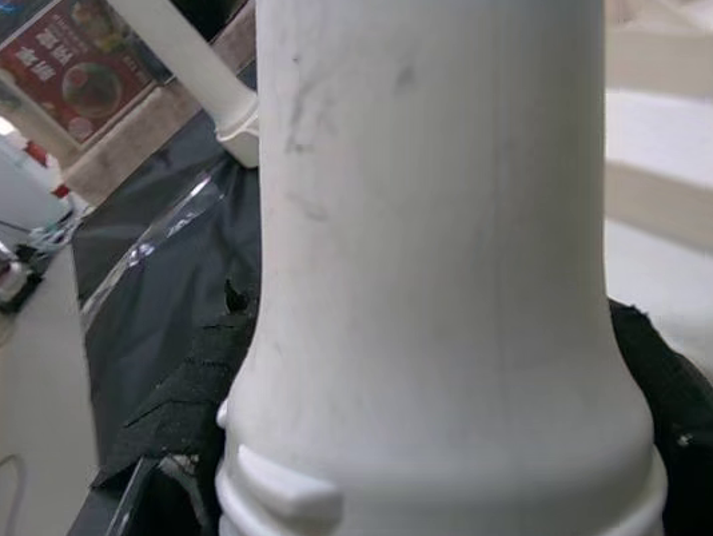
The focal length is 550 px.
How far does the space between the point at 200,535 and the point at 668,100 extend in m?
0.26

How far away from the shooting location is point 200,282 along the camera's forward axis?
1.304 ft

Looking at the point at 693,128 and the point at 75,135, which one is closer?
the point at 693,128

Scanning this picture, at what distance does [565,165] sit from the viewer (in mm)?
57

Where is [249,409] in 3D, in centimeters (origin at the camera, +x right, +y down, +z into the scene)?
(-1.2, 1.6, 6.2)

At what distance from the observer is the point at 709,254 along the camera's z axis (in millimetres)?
187

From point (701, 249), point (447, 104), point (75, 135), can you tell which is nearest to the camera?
point (447, 104)

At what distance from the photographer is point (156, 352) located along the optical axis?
370 mm

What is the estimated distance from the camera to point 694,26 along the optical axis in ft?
0.79

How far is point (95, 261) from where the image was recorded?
0.56 m

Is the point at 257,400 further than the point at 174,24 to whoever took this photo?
No

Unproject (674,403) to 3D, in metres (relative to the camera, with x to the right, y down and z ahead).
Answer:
(0.039, 0.017, 0.067)

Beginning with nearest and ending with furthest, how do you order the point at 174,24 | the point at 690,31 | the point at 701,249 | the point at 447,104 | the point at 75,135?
1. the point at 447,104
2. the point at 701,249
3. the point at 690,31
4. the point at 174,24
5. the point at 75,135

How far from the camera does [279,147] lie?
6.1 cm

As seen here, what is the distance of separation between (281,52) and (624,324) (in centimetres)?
6.1

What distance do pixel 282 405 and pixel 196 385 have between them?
0.02m

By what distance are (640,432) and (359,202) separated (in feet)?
0.13

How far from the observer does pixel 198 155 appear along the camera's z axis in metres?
0.59

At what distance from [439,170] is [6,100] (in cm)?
107.4

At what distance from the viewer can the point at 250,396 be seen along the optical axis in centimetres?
6.3

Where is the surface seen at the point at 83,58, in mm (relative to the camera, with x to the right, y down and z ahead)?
(-462, -355, 915)

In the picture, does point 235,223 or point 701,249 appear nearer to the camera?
point 701,249

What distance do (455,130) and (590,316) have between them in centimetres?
2.6
